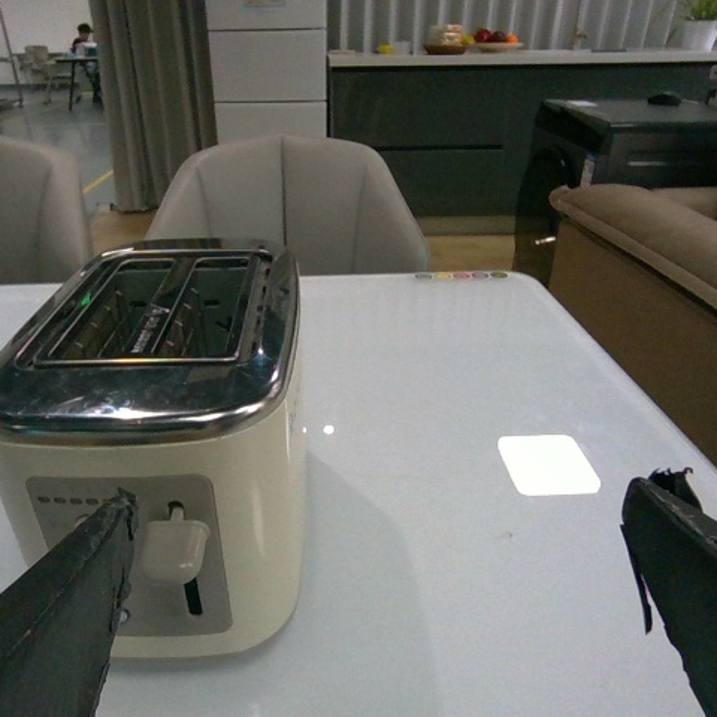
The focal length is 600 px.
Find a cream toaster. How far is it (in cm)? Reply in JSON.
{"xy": [148, 450], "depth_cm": 25.6}
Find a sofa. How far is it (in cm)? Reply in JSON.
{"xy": [678, 286], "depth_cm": 123.3}
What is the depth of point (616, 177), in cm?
180.3
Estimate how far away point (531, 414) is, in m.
0.578
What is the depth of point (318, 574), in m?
0.416
